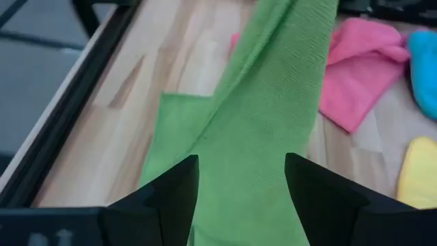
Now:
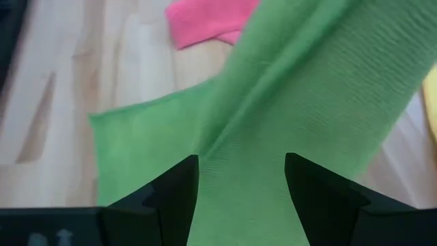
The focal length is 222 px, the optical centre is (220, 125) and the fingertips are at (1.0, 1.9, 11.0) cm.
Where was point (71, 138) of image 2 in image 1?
[143, 103]
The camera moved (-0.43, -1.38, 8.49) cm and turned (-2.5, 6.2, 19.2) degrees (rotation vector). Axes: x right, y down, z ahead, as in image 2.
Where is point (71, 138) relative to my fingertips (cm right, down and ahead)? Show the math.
Same point in image 1: (143, 103)
Lens distortion: small
With the camera's turn undone = (143, 103) rotated by (2.5, -6.2, -19.2) degrees = (110, 124)
Parallax in x = 110 − 71 = 39 px
Pixels from centre = 110 − 220 = -110 px
Depth = (focal length × move right − pixels from centre × move ahead) ÷ parallax = (222 × (-0.43) − (-110) × 8.49) ÷ 39 = (-95.46 − (-933.9)) ÷ 39 = 838.44 ÷ 39 = 21.5 cm
Right of the camera ≈ -14.6 cm
Down from the camera ≈ 1.3 cm
Offset = (right, down, depth) − fingertips = (-14.6, 1.3, 21.5) − (1.0, 1.9, 11.0) = (-15.6, -0.6, 10.5) cm
Between the fingers? no
